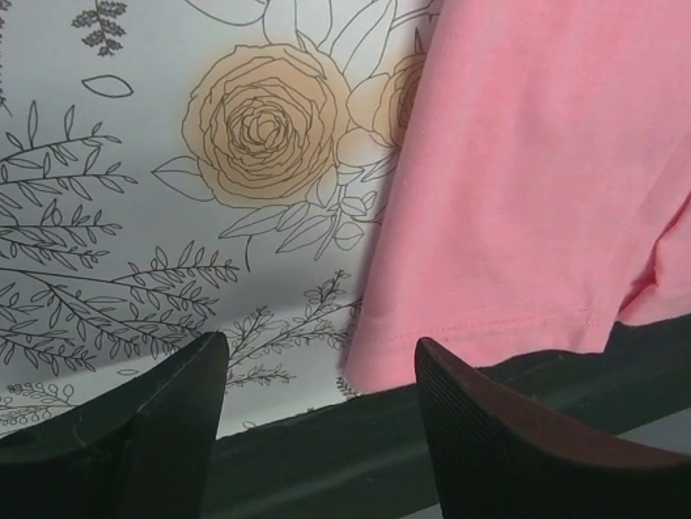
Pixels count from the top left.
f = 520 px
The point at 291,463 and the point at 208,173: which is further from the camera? The point at 291,463
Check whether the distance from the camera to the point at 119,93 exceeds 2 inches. Yes
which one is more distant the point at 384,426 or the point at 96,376 The point at 384,426
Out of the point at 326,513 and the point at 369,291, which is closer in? The point at 369,291
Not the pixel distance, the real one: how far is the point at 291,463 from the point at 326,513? 2.3 inches
